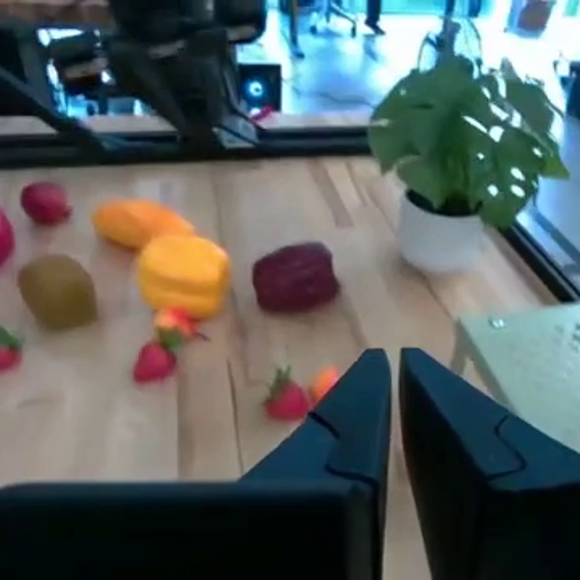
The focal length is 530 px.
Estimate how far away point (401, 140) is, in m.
0.47
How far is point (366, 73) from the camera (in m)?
3.61
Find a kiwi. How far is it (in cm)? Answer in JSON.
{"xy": [55, 281], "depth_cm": 45.9}
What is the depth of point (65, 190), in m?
0.67
